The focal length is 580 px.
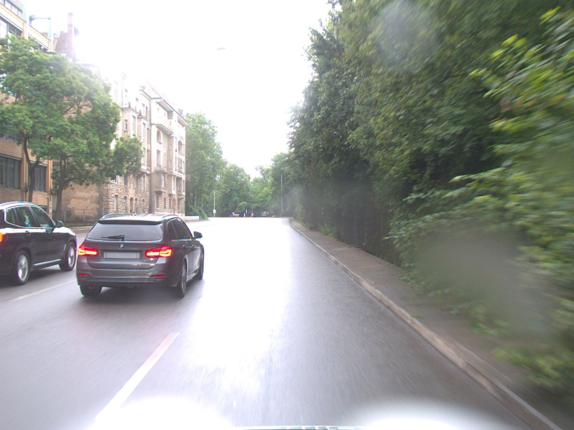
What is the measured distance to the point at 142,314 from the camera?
8789 mm

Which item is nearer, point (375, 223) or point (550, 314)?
point (550, 314)

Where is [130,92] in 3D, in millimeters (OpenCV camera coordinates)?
(-20868, -15599, 77337)

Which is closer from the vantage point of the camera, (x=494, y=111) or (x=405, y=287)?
(x=494, y=111)

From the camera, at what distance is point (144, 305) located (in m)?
9.15

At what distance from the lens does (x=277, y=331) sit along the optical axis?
771cm

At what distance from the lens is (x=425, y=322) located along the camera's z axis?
7.49m

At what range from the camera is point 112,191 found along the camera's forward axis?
227 ft

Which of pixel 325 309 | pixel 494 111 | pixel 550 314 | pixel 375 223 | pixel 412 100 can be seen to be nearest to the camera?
pixel 550 314

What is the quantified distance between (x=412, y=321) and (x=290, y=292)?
3533 millimetres

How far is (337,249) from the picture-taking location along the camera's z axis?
21.0 meters

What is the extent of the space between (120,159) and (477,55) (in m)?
53.5

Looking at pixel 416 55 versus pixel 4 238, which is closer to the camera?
pixel 416 55

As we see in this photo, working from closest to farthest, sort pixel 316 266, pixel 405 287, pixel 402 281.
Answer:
pixel 405 287 < pixel 402 281 < pixel 316 266

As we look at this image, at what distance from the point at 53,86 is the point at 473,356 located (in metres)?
45.3

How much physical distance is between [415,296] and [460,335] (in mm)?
2147

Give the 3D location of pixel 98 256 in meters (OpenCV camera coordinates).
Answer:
(-2.89, 0.61, 8.87)

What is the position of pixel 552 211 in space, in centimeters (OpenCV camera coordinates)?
(177, -2, 387)

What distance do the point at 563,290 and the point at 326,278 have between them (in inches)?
386

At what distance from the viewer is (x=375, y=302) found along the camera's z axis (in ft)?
33.0

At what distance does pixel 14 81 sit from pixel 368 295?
4218 cm

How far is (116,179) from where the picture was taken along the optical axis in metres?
60.1

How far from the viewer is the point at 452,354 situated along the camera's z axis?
20.2 ft
